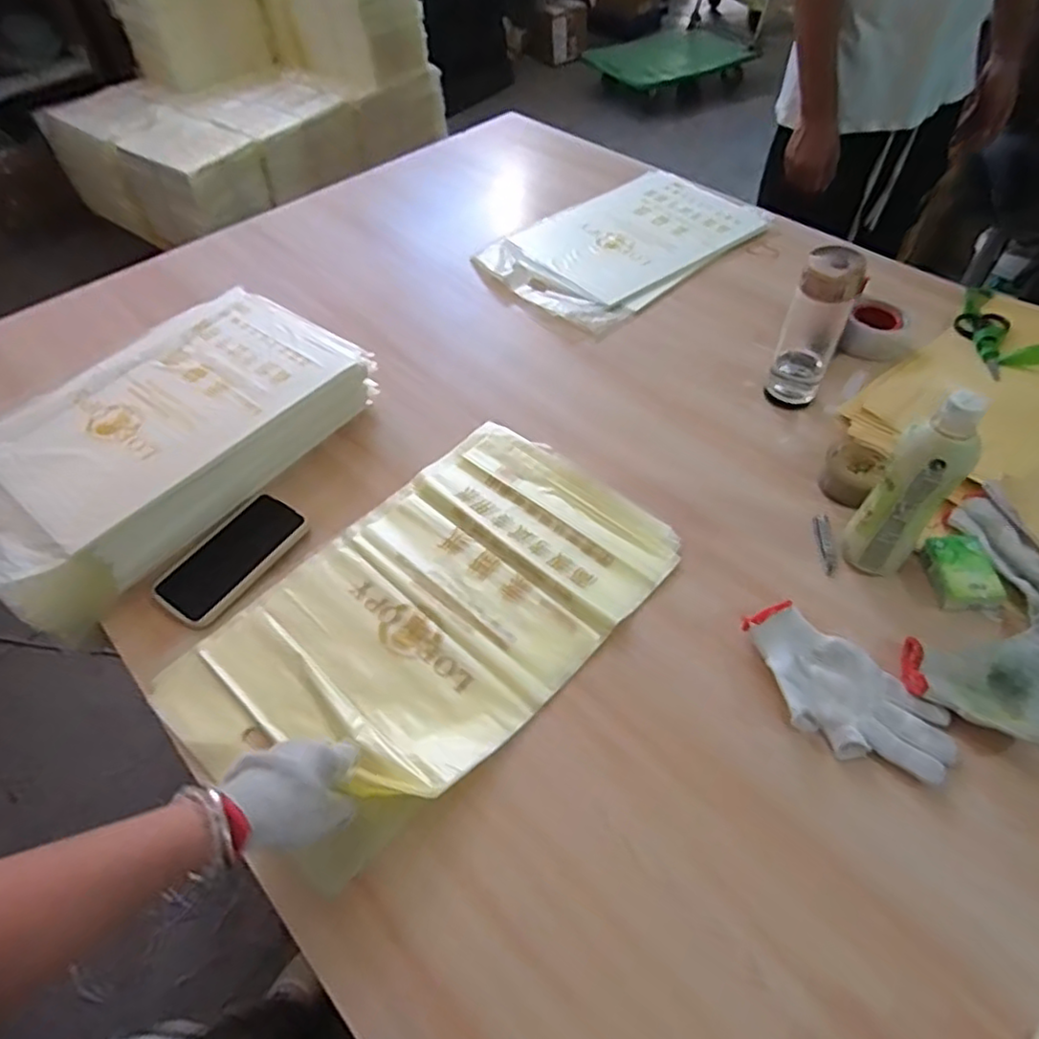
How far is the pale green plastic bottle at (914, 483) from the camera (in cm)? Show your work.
Endpoints: (981, 395), (854, 569)
True span ≈ 20.3 cm
Apparent span = √((981 − 854)² + (569 − 395)²) = 215 px
Focal length ≈ 650 px
Distance = focal length × true span ÷ apparent span = 650 × 20.3 ÷ 215 = 61.4 cm
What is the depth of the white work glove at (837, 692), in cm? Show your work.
Endpoints: (743, 619), (949, 770)
True span ≈ 23.1 cm
Apparent span = √((949 − 743)² + (770 − 619)²) = 255 px
Distance = focal length × true span ÷ apparent span = 650 × 23.1 ÷ 255 = 58.9 cm
